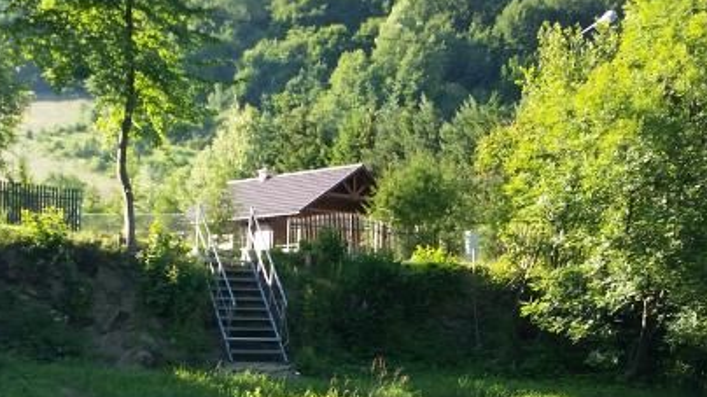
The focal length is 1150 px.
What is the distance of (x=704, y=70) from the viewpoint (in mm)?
30528

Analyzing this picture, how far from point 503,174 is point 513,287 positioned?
24.2 feet

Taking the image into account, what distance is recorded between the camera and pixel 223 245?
37040mm

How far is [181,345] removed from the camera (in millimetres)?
30393

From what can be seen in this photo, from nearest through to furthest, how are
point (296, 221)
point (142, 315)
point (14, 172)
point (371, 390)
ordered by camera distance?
point (371, 390)
point (142, 315)
point (296, 221)
point (14, 172)

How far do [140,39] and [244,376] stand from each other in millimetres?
12208

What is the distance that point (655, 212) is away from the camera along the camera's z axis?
95.6 ft

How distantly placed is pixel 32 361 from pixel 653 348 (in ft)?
56.1

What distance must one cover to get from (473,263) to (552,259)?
404 cm

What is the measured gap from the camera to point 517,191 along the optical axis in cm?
3460

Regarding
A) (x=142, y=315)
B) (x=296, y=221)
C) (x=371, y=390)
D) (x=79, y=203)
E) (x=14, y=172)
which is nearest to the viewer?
(x=371, y=390)

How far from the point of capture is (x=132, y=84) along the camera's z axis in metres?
32.7

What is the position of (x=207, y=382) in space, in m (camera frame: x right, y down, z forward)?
(-3.25, 4.11, 25.52)

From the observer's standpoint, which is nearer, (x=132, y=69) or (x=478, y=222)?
(x=132, y=69)

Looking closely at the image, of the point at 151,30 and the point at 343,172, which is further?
the point at 343,172

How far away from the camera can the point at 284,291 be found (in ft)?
109

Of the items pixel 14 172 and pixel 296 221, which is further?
pixel 14 172

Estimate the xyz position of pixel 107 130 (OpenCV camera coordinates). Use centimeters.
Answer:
(-731, -199, 3501)

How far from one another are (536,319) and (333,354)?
19.4 ft

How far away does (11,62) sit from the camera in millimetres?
36626

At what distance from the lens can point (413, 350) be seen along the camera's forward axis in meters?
33.4

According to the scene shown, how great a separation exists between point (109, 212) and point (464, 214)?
13251 mm

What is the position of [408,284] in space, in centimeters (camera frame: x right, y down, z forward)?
(168, 261, 3471)
